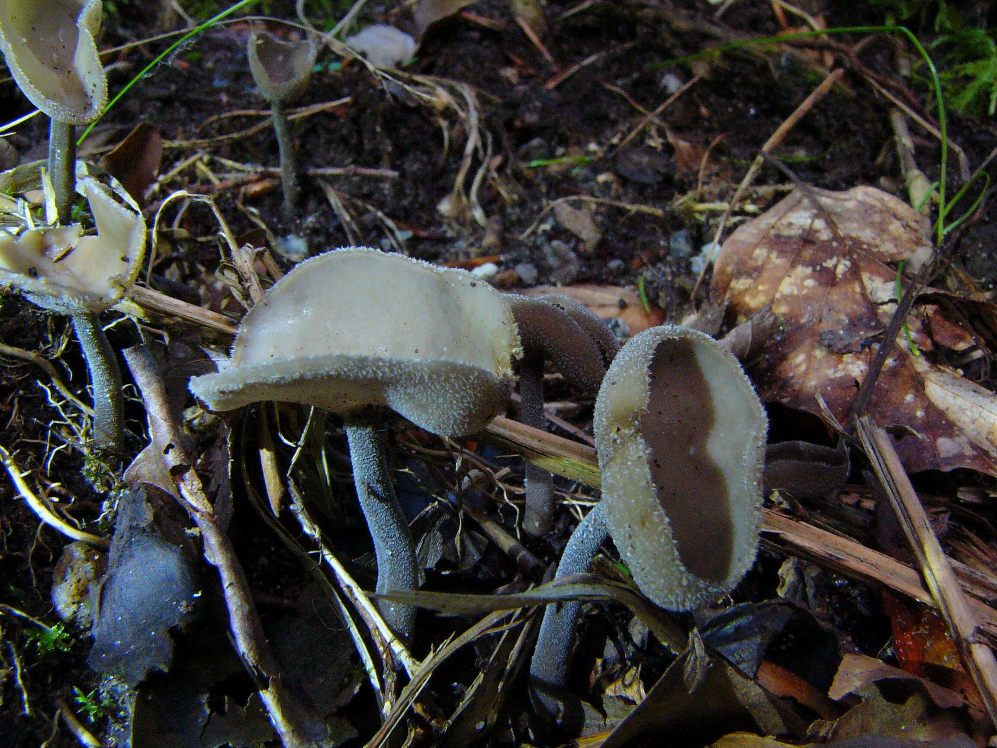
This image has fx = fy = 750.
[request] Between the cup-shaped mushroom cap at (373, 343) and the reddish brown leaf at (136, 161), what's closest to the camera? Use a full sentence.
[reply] Of the cup-shaped mushroom cap at (373, 343) and the reddish brown leaf at (136, 161), the one in front from the camera's view is the cup-shaped mushroom cap.
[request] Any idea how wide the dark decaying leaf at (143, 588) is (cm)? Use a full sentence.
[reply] To fit around the dark decaying leaf at (143, 588), the fingers should spread 1.0 centimetres.
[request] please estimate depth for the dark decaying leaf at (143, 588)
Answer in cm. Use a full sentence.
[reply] The z-distance from the camera to the dark decaying leaf at (143, 588) is 7.7 centimetres.
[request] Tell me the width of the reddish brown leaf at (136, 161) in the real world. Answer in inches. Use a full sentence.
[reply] The reddish brown leaf at (136, 161) is approximately 0.3 inches in width.
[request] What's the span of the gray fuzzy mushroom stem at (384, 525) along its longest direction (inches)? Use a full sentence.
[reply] A ruler laid along the gray fuzzy mushroom stem at (384, 525) would read about 0.9 inches.
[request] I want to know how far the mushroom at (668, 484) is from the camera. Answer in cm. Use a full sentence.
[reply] The mushroom at (668, 484) is at a depth of 7.2 centimetres.
